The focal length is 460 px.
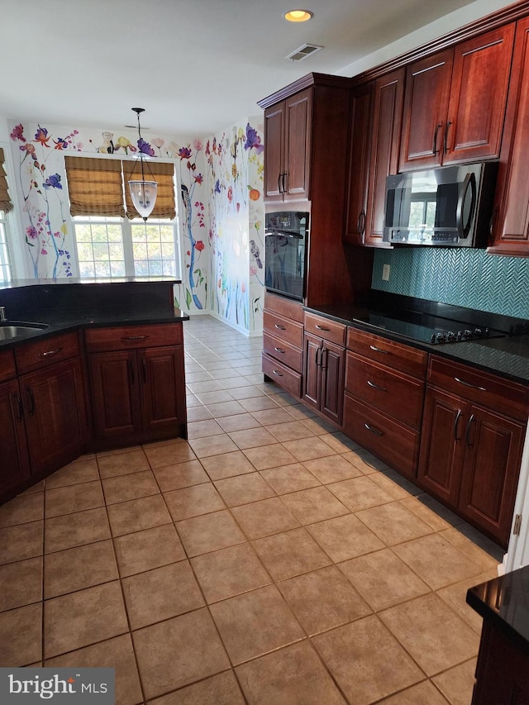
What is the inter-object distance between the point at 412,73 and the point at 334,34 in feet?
2.48

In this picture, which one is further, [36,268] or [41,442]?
[36,268]

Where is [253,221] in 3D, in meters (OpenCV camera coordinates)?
(-0.14, -1.60, 5.65)

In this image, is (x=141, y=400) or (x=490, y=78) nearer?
(x=490, y=78)

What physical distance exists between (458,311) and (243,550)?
1888 millimetres

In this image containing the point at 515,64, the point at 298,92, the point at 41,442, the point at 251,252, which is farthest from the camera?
the point at 251,252

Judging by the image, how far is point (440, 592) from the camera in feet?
6.18

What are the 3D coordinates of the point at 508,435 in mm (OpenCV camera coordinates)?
(1012, 346, 1919)

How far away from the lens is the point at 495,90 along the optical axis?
2.19 m

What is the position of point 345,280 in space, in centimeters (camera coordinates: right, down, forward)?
(62, -55, 354)

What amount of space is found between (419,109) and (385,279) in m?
1.19

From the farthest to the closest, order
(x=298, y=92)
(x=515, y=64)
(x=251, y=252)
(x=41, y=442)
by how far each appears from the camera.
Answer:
(x=251, y=252) → (x=298, y=92) → (x=41, y=442) → (x=515, y=64)

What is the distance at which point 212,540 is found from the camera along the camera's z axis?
220cm

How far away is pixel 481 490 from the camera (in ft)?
6.83

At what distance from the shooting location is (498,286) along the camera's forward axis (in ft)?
8.50

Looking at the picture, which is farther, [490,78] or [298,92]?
[298,92]

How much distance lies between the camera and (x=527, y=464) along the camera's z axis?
1700 millimetres

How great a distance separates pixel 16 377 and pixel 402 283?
8.33ft

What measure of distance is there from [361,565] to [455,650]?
488mm

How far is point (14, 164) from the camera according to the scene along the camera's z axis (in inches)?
226

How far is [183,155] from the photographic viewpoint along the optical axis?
22.0ft

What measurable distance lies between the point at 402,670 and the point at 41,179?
646 cm

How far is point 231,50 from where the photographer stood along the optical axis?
11.0 feet
